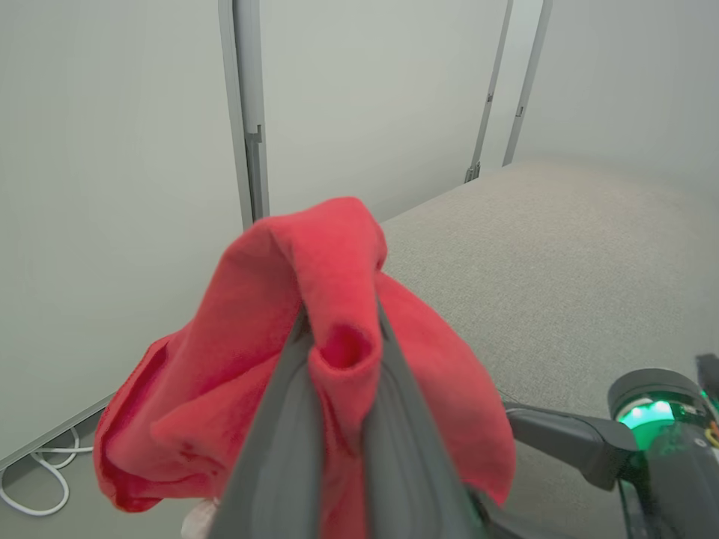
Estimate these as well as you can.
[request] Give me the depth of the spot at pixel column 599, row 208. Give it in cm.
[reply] 75 cm
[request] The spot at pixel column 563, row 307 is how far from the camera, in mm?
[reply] 478 mm
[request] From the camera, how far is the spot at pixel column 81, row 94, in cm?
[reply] 46 cm
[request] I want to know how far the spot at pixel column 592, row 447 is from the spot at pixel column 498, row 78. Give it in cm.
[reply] 143 cm
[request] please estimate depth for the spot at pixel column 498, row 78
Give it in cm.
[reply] 129 cm
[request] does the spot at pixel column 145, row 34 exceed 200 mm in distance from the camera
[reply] yes
